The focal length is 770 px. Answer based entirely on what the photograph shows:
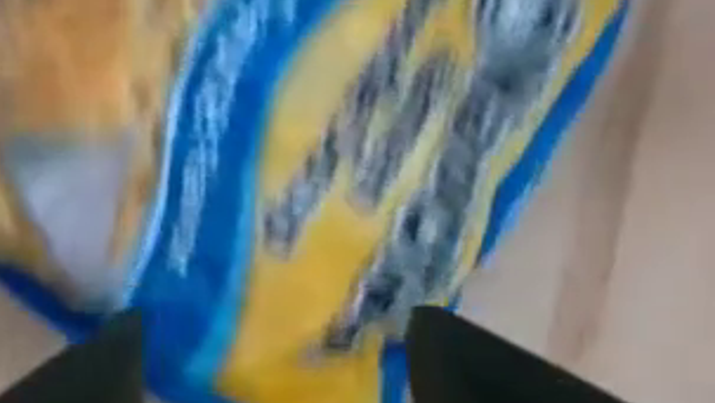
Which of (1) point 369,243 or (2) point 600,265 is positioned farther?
(2) point 600,265

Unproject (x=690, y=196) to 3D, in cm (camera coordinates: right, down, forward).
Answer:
(7.4, -0.1, 19.3)

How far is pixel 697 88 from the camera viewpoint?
20.0cm

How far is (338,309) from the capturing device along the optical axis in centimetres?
13.9

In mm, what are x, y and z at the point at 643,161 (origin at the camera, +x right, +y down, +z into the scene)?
(64, -9, 193)

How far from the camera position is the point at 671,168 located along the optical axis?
194 millimetres

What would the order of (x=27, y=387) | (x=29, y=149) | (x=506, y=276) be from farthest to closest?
1. (x=506, y=276)
2. (x=29, y=149)
3. (x=27, y=387)

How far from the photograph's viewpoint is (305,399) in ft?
0.452

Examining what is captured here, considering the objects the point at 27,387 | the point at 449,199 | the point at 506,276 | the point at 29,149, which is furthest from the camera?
the point at 506,276

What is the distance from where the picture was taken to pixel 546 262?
0.182m

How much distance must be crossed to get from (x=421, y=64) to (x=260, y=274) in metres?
0.051

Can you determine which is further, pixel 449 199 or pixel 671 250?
pixel 671 250

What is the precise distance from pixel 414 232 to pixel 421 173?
1.1 cm

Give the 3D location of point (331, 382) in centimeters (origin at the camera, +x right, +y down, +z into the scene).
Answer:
(-0.5, 3.3, 13.9)

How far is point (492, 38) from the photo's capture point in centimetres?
15.8

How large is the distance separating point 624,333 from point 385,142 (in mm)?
75

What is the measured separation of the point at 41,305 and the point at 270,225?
0.155ft

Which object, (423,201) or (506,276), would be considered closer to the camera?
(423,201)

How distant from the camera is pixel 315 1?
0.145 m

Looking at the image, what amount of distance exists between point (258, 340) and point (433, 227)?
0.128 feet

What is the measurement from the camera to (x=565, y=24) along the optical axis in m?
0.162

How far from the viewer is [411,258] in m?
0.146

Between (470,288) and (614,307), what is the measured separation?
1.26 inches
